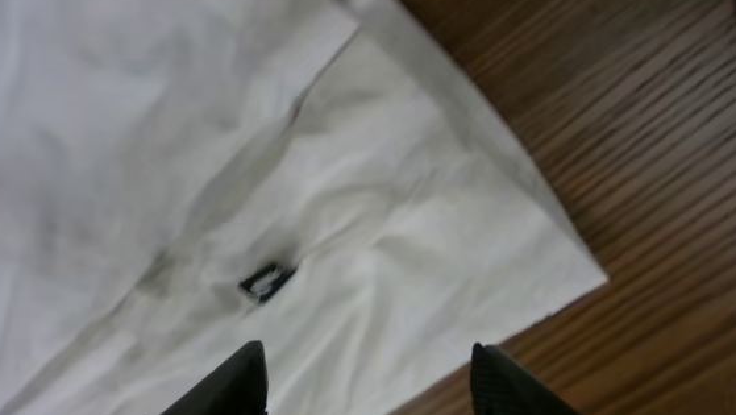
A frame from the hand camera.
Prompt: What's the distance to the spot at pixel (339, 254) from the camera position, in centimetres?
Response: about 16.1 cm

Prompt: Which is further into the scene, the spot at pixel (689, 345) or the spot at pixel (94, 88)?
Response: the spot at pixel (689, 345)

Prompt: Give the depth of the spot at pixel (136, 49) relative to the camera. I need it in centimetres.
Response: about 13.1 cm

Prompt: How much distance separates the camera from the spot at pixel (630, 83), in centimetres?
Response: about 13.9 cm

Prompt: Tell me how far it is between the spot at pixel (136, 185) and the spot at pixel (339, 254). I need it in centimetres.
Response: about 7.5 cm

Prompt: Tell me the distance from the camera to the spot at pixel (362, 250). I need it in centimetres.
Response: about 16.1 cm

